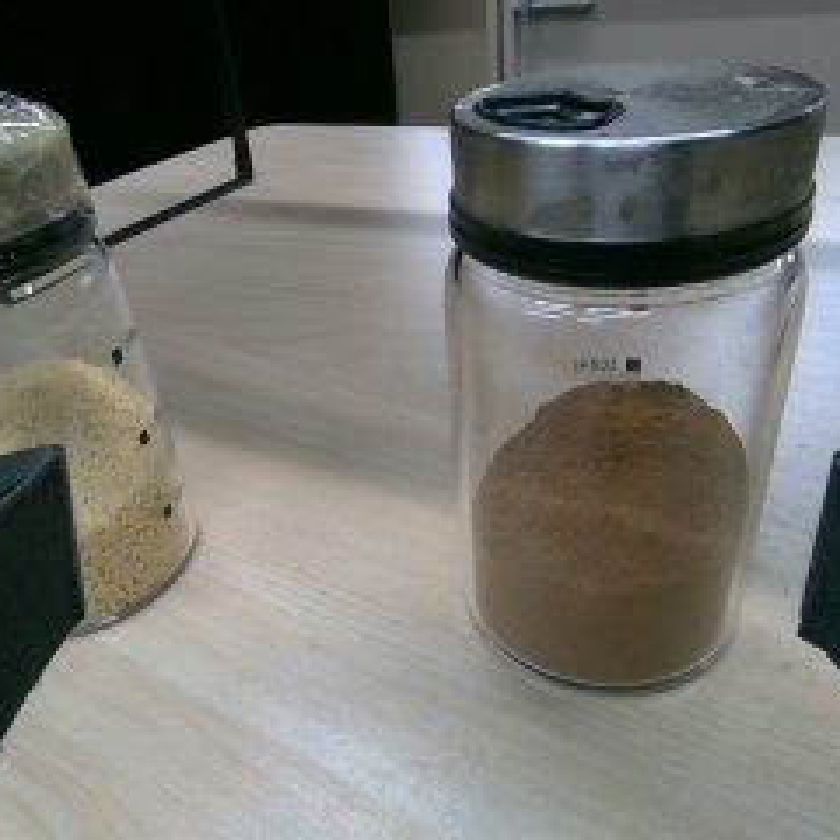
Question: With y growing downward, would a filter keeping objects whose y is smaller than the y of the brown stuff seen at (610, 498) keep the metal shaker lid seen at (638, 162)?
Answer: yes

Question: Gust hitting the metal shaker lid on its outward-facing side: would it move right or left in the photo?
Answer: left

